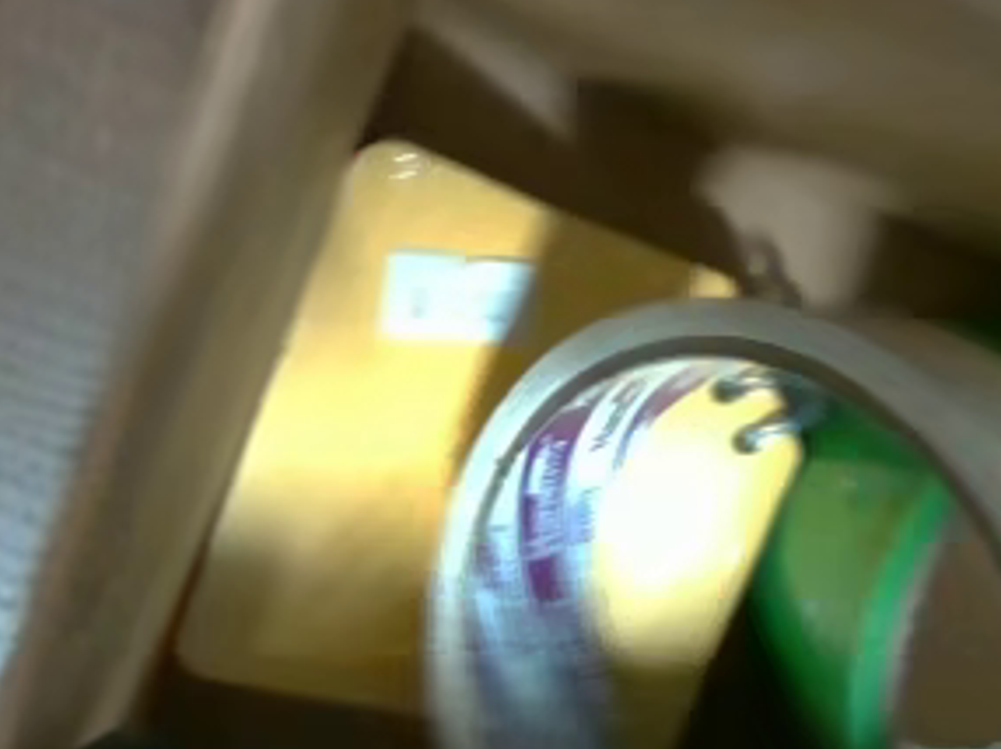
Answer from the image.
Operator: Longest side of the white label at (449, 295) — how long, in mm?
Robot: 21 millimetres
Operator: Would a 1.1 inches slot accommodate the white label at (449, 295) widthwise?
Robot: yes
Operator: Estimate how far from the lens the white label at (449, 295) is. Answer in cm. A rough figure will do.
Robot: 18 centimetres
